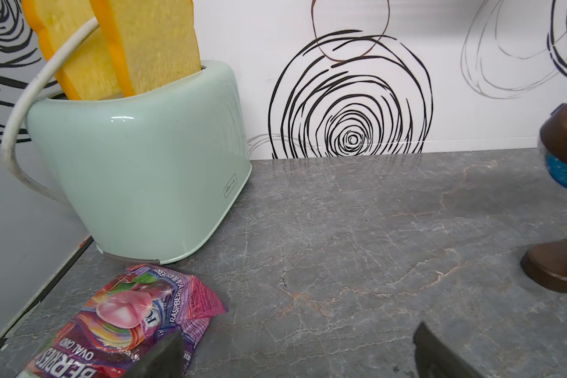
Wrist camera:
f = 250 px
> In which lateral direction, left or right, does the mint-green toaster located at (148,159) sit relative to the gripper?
I'd say left.
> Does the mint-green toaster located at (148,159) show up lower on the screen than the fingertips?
No.
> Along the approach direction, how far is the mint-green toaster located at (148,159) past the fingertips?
The mint-green toaster located at (148,159): 139 mm.
